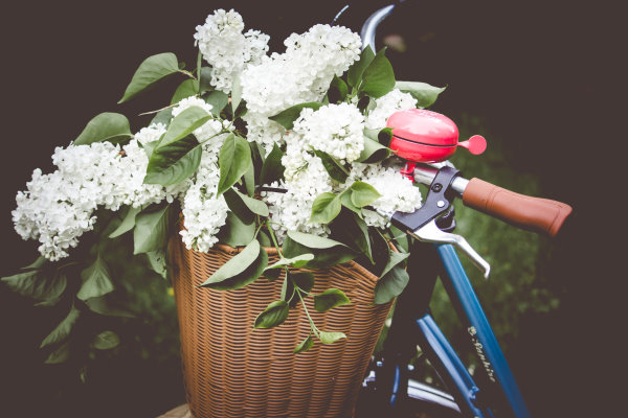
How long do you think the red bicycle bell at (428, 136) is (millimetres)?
87 mm
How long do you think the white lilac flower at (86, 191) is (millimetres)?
157 mm
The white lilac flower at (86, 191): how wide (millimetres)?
72 mm
